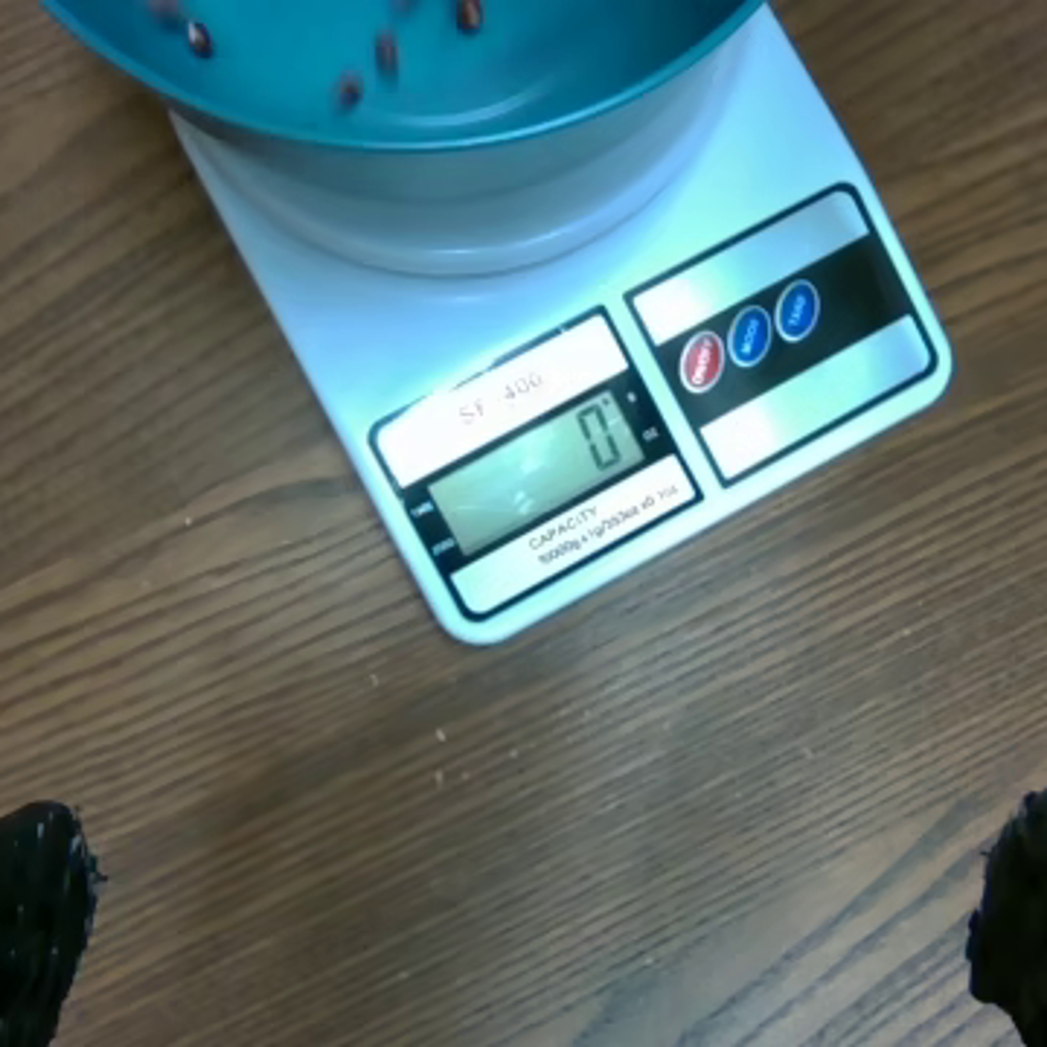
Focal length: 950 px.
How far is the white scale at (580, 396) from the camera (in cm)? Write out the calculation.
Physical span ≈ 15.0 cm
Opposite edges: (318, 392), (834, 117)
Span in pixels = √((834 − 318)² + (392 − 117)²) = 585 px
Depth = focal length × physical span ÷ span in pixels = 950 × 15.0 ÷ 585 = 24.4 cm
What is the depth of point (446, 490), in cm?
23.4
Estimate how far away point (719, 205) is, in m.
0.240
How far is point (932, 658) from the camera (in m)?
0.256
